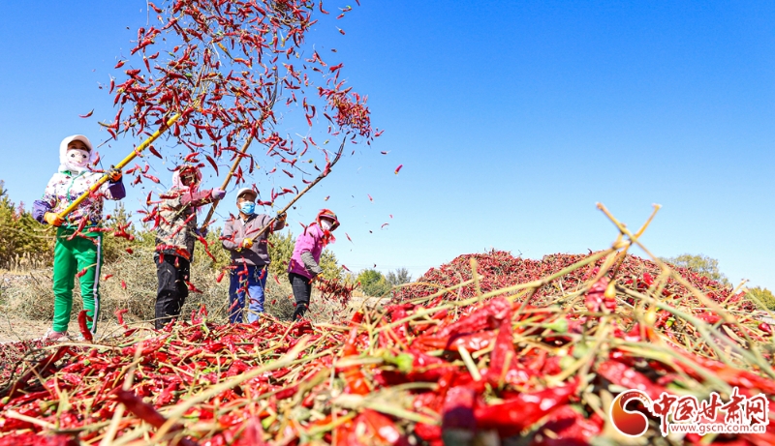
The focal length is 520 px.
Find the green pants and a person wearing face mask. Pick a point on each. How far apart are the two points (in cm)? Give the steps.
Green pants: pixel (81, 267), depth ≈ 433.7 cm
Person wearing face mask: pixel (78, 222), depth ≈ 410.0 cm
Offset in the image plane ≈ 39.6 cm
Depth offset = 433.7 - 410.0 = 23.7 cm
Distance = sqrt(offset in the image plane^2 + depth offset^2) = sqrt(39.6^2 + 23.7^2) = 46.2 cm
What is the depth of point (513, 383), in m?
1.322
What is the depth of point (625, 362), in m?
1.363
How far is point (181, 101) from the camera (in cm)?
339.6
